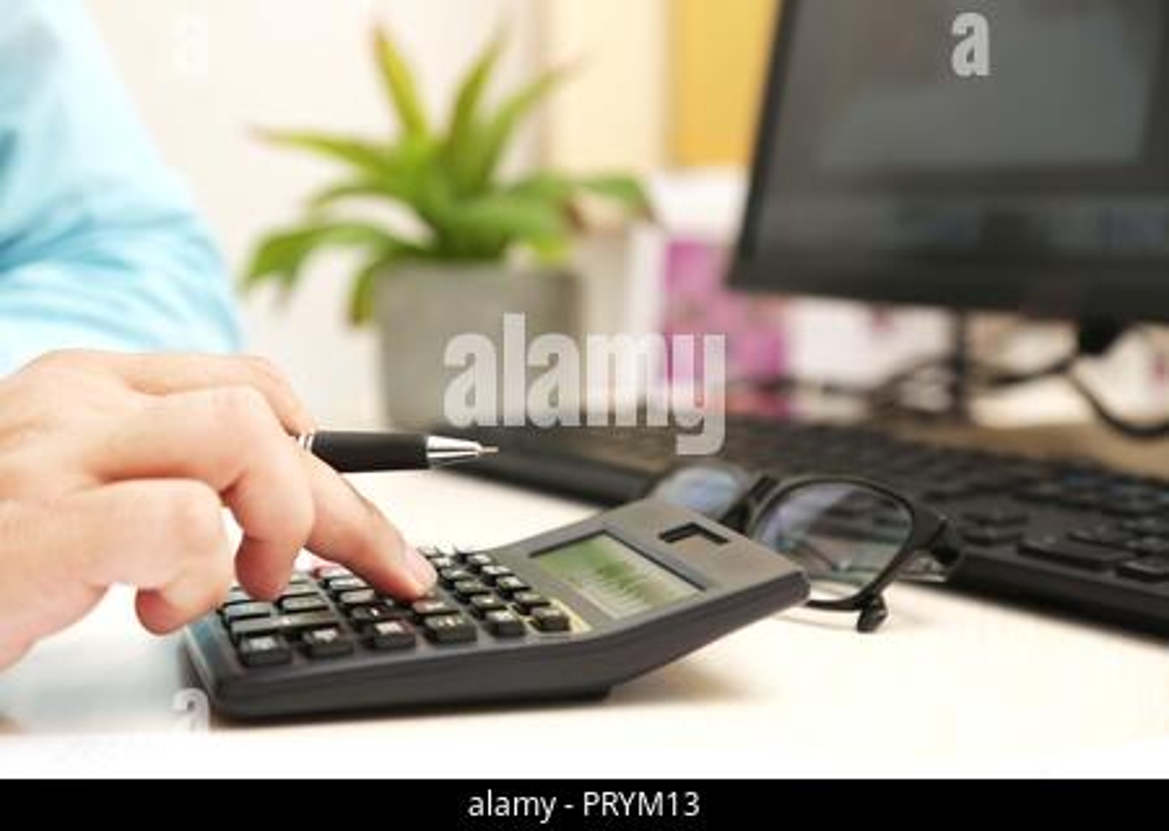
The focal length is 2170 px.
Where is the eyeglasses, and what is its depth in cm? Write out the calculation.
Pixel: (824, 531)
Opposite edges: (661, 479), (952, 572)
Span in pixels = sqrt((952 - 661)^2 + (572 - 479)^2) = 305 px
Real span ≈ 10.2 cm
Distance from the camera = focal length * real span / span in pixels = 2170 * 10.2 / 305 = 72.6 cm
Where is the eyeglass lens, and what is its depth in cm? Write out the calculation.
Pixel: (837, 536)
Opposite edges: (757, 528), (907, 538)
Span in pixels = sqrt((907 - 757)^2 + (538 - 528)^2) = 150 px
Real span ≈ 5.1 cm
Distance from the camera = focal length * real span / span in pixels = 2170 * 5.1 / 150 = 73.8 cm
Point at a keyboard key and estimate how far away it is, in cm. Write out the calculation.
Pixel: (1074, 554)
Opposite edges: (1019, 546), (1131, 557)
Span in pixels = sqrt((1131 - 1019)^2 + (557 - 546)^2) = 113 px
Real span ≈ 3.5 cm
Distance from the camera = focal length * real span / span in pixels = 2170 * 3.5 / 113 = 67.2 cm
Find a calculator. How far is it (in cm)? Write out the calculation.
Pixel: (497, 621)
Opposite edges: (196, 668), (798, 570)
Span in pixels = sqrt((798 - 196)^2 + (668 - 570)^2) = 610 px
Real span ≈ 16.9 cm
Distance from the camera = focal length * real span / span in pixels = 2170 * 16.9 / 610 = 60.1 cm
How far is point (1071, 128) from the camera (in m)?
0.982
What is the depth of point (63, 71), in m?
0.989
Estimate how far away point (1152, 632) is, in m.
0.648
